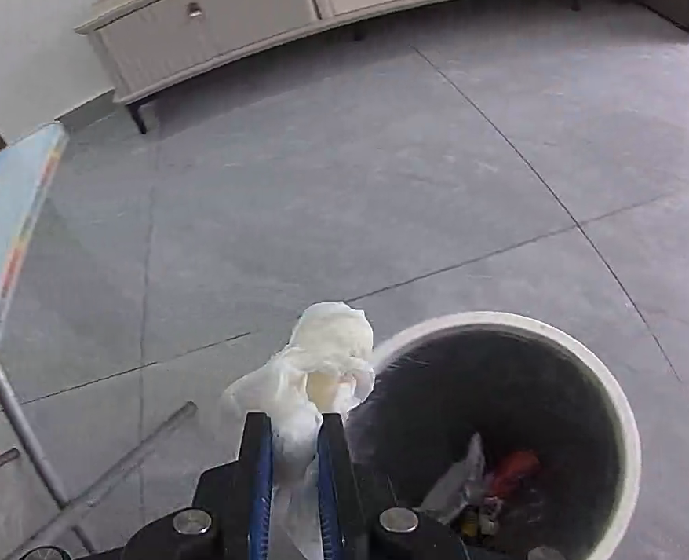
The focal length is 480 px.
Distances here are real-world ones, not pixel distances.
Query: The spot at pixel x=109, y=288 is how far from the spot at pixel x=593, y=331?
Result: Estimated: 902 millimeters.
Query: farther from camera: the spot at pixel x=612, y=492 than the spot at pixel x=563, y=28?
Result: No
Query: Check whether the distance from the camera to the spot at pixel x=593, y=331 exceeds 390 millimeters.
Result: Yes
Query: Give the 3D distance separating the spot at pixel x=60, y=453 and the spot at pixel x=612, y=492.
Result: Roughly 797 millimeters.
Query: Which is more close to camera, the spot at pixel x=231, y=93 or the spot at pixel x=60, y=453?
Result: That would be the spot at pixel x=60, y=453.
